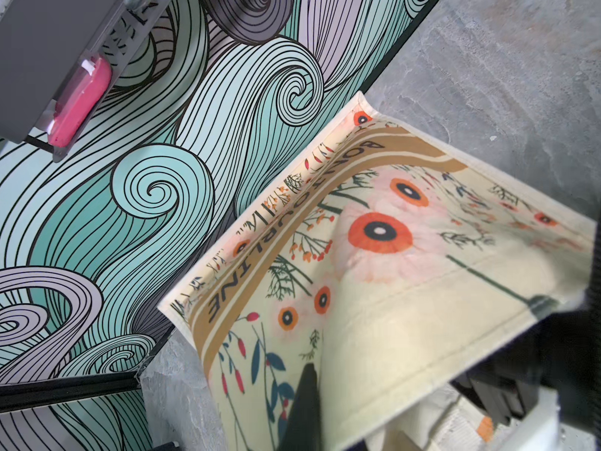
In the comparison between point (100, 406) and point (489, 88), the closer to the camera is point (489, 88).
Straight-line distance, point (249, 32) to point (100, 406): 29in.
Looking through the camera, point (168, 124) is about 16in away.
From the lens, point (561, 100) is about 12in away.
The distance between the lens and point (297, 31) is 16in.
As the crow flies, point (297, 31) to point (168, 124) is 10in.
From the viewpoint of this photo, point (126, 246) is 18in away.
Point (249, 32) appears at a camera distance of 15in.
